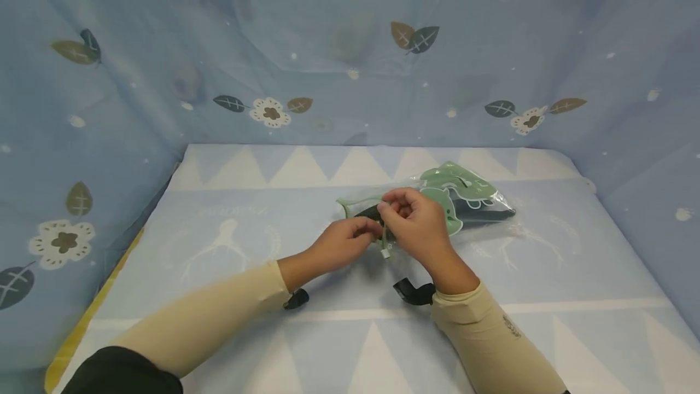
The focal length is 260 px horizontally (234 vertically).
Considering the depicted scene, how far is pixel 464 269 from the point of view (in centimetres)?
33.5

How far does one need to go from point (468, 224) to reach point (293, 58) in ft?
1.674

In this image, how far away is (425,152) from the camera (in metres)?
0.689

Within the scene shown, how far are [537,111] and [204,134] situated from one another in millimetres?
832

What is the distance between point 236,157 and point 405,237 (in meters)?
0.548

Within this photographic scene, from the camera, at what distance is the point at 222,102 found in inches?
23.72

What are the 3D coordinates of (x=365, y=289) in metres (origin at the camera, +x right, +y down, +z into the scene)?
(0.023, 0.182, 0.463)

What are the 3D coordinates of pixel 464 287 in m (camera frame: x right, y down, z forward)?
(0.139, 0.124, 0.322)

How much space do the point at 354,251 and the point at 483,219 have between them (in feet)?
1.046

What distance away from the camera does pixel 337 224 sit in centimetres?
39.6

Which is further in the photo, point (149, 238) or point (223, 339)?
point (149, 238)

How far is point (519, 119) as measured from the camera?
2.022 feet

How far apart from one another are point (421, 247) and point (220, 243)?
15.76 inches

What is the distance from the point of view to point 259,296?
31.9 cm

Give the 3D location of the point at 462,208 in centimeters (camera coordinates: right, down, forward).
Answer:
(23.1, 2.6, 54.3)

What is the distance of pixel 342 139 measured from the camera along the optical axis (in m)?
0.700

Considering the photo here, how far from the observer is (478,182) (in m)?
0.560

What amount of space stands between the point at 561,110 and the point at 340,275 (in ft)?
2.183

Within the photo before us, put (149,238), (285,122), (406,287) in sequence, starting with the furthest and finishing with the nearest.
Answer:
(285,122) → (149,238) → (406,287)

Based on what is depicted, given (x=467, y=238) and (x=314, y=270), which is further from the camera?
(x=467, y=238)

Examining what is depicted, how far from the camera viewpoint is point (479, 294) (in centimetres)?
31.8

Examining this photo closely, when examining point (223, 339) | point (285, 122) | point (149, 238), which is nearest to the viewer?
point (223, 339)

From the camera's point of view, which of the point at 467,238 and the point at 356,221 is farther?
the point at 467,238
